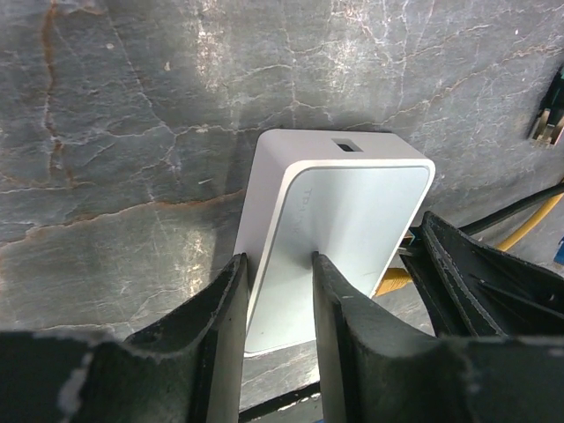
is the surface at column 467, row 152 more distant from the lens than the surface at column 359, row 397
yes

Which is nearer to the camera, would you say: the surface at column 307, row 29 or the surface at column 35, row 33?
surface at column 35, row 33

Who's closer to the camera, the surface at column 18, row 290 or the surface at column 50, row 150?
surface at column 50, row 150

Estimate the camera's range to the surface at column 83, row 92. [cm] Digits only.
9.9

